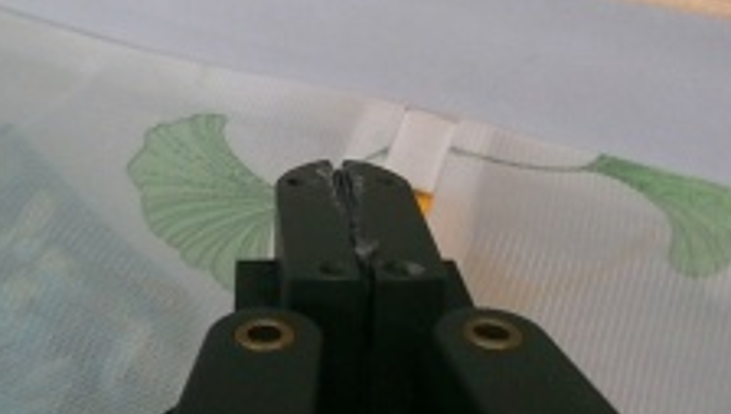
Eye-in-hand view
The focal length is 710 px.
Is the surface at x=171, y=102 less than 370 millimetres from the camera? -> Yes.
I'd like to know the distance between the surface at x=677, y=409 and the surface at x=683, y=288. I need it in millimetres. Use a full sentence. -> The distance separating the surface at x=677, y=409 and the surface at x=683, y=288 is roughly 25 millimetres.
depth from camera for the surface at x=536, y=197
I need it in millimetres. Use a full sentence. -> Along the camera's viewing axis, the surface at x=536, y=197 is 154 millimetres out.
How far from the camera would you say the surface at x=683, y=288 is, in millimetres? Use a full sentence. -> The camera sees the surface at x=683, y=288 at a depth of 143 millimetres.
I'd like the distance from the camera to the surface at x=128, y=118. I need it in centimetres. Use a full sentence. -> The surface at x=128, y=118 appears at a camera distance of 16.4 centimetres.
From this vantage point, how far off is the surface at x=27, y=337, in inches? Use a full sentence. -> The range from the camera to the surface at x=27, y=337 is 5.4 inches.
